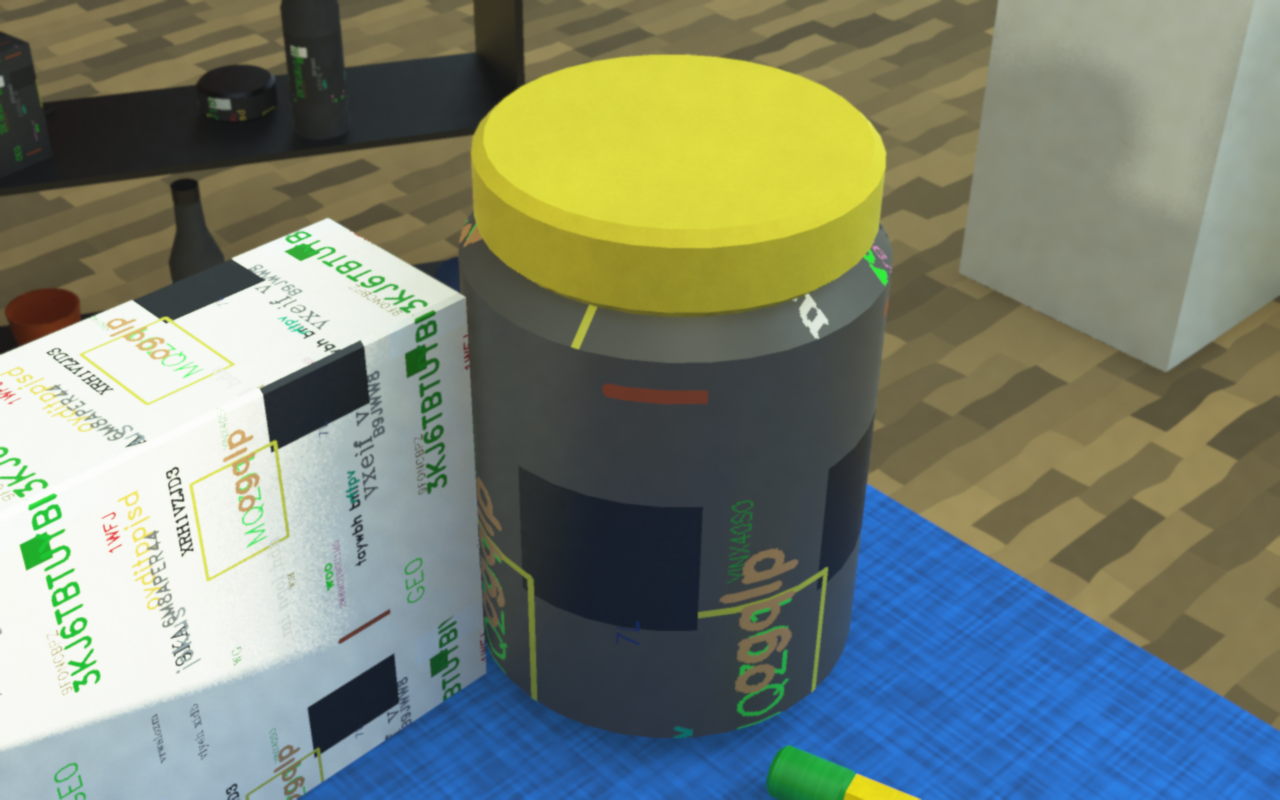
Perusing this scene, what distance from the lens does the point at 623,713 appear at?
0.952 ft

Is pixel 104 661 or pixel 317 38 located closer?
pixel 104 661

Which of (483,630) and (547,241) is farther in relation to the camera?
(483,630)

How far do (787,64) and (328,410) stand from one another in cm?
247.0

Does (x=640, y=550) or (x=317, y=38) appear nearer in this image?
(x=640, y=550)

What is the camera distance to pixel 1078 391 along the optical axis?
1.905 m

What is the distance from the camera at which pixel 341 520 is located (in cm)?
26.5

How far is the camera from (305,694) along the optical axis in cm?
27.7

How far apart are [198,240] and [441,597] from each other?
5.203 feet

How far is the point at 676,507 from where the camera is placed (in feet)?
0.862

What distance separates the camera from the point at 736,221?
0.792 ft

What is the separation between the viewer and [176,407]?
238 mm

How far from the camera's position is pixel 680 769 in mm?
295

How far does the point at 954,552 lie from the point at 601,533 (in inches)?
4.14

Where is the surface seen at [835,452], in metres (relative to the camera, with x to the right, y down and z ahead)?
(0.032, 0.009, 0.271)

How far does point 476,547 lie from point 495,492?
0.056 feet

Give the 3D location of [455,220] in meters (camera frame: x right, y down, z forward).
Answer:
(-0.247, -0.240, 2.214)
